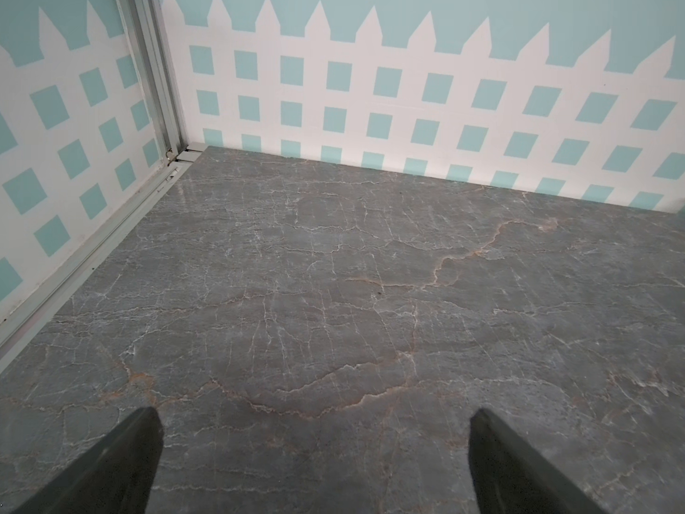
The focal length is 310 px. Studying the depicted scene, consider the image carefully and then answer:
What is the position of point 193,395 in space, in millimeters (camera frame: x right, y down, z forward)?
(-95, 82, 190)

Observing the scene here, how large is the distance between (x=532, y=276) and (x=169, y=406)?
31.3 cm

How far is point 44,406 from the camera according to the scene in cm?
17.2

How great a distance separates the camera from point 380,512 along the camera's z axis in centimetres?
16.6

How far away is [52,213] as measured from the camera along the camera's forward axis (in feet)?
0.933

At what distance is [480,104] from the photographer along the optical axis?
0.397 metres

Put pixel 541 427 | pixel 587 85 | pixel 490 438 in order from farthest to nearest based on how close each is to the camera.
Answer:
pixel 587 85
pixel 541 427
pixel 490 438

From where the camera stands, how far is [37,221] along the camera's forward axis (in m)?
0.271

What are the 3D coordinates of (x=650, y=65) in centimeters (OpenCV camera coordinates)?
(32.4, -19.1, 36.0)

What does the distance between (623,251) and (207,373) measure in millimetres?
412

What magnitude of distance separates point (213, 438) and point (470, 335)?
19.2 centimetres

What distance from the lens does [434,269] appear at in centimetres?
29.7

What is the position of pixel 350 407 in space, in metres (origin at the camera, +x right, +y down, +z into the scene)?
(0.004, 0.088, 0.200)

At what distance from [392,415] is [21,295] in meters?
0.346

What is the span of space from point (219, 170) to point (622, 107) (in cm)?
47.7

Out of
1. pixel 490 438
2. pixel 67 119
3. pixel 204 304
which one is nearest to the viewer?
pixel 490 438

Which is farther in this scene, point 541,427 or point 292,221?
point 292,221

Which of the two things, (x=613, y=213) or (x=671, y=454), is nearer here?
(x=671, y=454)

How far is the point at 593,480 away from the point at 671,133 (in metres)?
0.407

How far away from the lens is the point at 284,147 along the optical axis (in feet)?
1.477

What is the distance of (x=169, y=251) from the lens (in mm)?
271

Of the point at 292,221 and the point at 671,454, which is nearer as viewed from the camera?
the point at 671,454

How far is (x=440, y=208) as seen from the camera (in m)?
0.367
